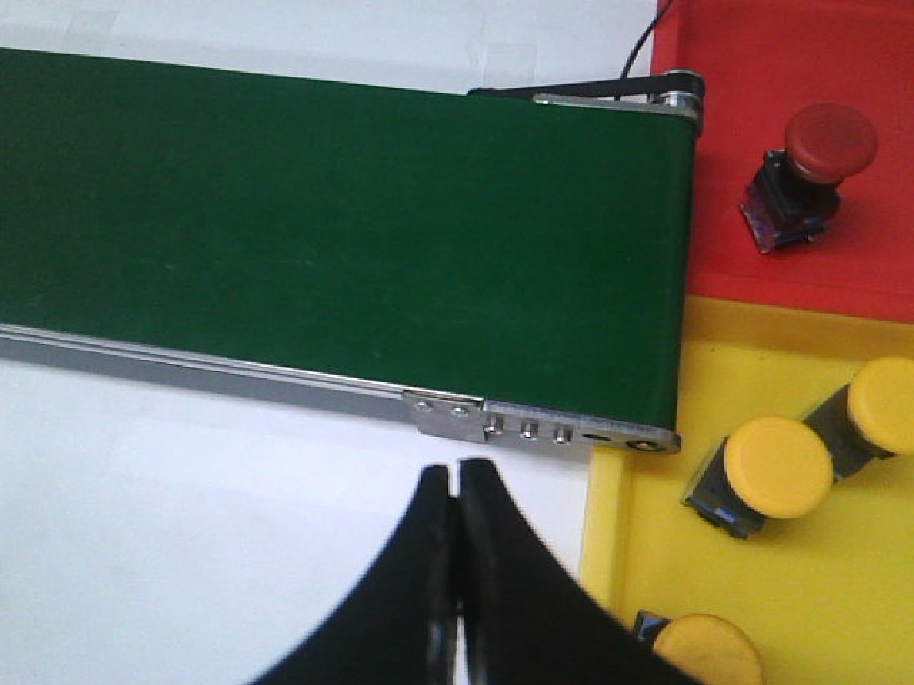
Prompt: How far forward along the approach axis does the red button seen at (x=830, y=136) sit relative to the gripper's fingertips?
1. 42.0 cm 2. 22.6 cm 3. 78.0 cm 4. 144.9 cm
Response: 2. 22.6 cm

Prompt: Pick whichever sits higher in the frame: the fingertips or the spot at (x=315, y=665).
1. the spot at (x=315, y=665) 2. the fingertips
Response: 2. the fingertips

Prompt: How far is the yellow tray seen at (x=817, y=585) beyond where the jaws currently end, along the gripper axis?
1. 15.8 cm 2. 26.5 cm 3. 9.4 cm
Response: 1. 15.8 cm

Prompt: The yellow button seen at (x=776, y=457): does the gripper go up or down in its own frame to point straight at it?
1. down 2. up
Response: 1. down

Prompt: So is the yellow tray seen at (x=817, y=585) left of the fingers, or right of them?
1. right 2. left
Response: 1. right

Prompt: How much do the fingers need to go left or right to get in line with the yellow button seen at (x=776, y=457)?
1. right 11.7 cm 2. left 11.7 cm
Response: 1. right 11.7 cm

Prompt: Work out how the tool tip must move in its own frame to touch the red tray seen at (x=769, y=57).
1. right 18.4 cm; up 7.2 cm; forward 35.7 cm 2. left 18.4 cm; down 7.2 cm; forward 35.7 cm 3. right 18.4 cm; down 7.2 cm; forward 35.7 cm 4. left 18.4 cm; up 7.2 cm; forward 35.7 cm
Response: 1. right 18.4 cm; up 7.2 cm; forward 35.7 cm

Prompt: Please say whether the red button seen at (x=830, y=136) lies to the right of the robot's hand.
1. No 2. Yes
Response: 2. Yes

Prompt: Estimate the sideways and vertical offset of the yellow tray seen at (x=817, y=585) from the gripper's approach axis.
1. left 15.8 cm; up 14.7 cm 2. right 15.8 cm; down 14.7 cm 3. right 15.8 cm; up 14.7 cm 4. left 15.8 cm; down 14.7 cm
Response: 2. right 15.8 cm; down 14.7 cm

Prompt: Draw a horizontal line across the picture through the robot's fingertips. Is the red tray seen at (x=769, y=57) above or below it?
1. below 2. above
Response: 2. above

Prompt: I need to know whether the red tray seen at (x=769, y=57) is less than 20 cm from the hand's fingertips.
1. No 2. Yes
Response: 1. No

